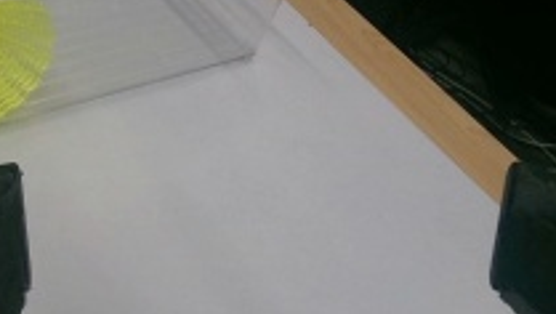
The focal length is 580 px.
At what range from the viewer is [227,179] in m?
0.302

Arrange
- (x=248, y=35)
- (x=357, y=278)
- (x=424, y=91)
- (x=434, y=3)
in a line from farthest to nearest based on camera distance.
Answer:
(x=434, y=3) → (x=424, y=91) → (x=248, y=35) → (x=357, y=278)

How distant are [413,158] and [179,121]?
15.4cm

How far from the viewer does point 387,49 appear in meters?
0.506

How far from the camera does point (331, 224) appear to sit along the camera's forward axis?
311 millimetres

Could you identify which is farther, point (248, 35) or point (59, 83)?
point (248, 35)

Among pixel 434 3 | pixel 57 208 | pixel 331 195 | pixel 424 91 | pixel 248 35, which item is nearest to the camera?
pixel 57 208

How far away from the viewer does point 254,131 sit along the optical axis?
336mm

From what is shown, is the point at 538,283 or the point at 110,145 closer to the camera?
the point at 538,283

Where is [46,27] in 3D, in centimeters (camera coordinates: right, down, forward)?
(-9.8, -5.5, 23.4)

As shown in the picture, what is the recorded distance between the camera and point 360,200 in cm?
33.2

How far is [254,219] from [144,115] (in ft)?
0.268

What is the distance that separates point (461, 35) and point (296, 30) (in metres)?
1.656

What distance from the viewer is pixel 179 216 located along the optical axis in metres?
0.273

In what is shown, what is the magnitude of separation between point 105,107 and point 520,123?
1709mm

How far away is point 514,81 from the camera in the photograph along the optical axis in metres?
1.816

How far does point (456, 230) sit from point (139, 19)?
215 millimetres

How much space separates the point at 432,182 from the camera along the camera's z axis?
0.372m

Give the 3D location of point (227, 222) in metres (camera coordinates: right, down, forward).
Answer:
(-0.025, 0.032, 0.283)

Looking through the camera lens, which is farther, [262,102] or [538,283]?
[262,102]

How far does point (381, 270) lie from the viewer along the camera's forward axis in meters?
0.304

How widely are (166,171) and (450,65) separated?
71.70 inches

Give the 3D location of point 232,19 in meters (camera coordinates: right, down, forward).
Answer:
(-0.026, -0.078, 0.327)
